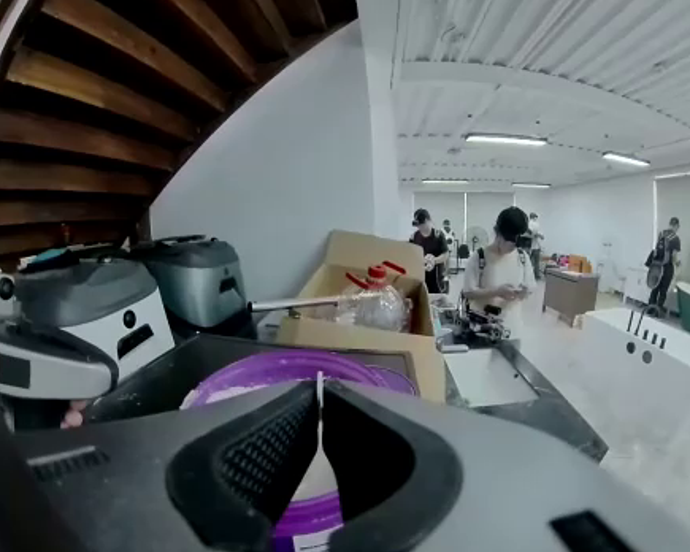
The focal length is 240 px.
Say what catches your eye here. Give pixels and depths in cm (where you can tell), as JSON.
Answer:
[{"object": "scoop handle", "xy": [321, 395]}, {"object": "tub", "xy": [356, 370], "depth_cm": 22.8}]

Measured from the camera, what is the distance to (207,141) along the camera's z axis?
1.31 metres

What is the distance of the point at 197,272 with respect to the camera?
0.99 meters

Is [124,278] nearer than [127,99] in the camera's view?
Yes

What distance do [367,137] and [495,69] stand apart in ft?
5.42

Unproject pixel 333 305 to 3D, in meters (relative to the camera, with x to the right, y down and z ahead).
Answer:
(-0.044, 0.121, 0.979)

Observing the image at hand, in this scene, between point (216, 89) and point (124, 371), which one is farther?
point (216, 89)

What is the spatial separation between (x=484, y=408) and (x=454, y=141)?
3.90m

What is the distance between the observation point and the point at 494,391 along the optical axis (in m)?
0.81

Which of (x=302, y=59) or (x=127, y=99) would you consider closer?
(x=127, y=99)

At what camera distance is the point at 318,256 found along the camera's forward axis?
4.905 ft

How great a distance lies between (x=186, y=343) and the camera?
557mm

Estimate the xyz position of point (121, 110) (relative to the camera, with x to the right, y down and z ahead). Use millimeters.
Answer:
(-1045, -784, 701)

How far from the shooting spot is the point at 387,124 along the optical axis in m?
1.73

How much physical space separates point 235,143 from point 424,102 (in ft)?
7.53

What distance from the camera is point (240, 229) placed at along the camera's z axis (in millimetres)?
1465

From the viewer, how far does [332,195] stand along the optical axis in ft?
4.59

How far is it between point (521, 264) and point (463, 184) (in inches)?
156.56
